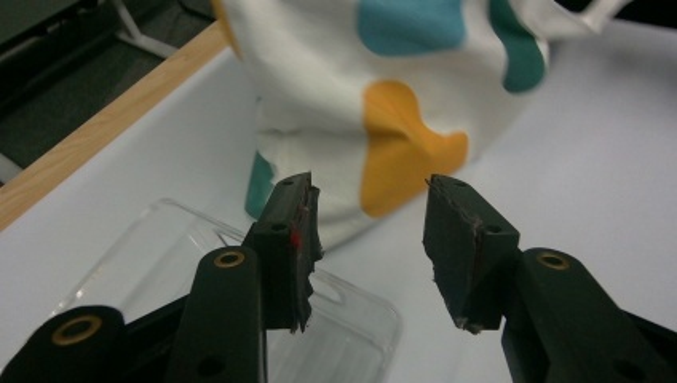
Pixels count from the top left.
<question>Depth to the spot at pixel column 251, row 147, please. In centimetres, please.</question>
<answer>33 cm</answer>
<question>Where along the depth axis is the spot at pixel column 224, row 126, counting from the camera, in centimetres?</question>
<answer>35 cm</answer>
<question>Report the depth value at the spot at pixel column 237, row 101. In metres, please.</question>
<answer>0.37 m</answer>
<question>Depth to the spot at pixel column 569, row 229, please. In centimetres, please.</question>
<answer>25 cm</answer>
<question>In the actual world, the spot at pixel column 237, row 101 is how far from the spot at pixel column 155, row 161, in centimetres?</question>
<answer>10 cm</answer>
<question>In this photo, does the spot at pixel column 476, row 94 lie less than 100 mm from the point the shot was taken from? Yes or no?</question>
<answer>No</answer>
